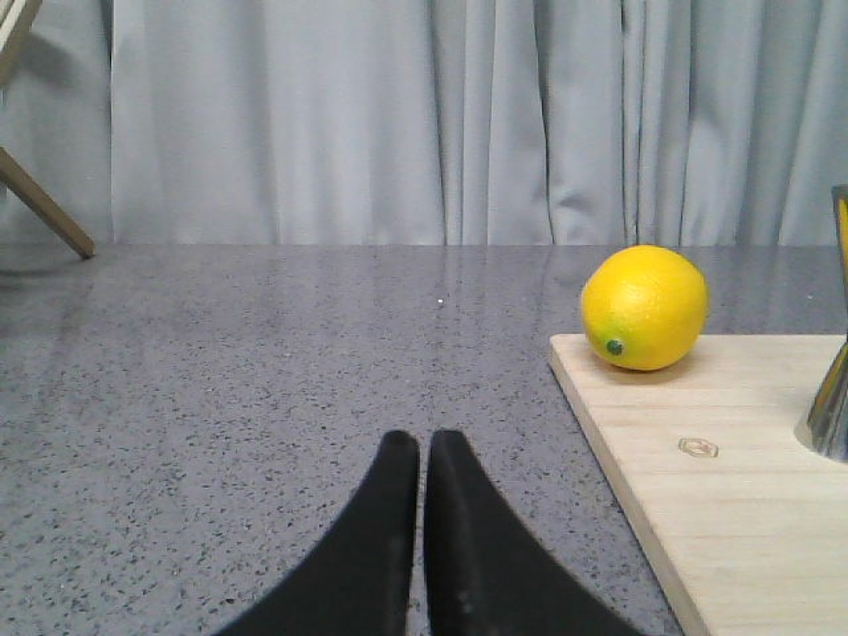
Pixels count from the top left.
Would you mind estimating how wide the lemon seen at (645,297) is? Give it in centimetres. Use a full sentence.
The true width of the lemon seen at (645,297) is 6.4 centimetres.
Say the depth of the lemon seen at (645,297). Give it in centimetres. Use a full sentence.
The camera sees the lemon seen at (645,297) at a depth of 34.4 centimetres.
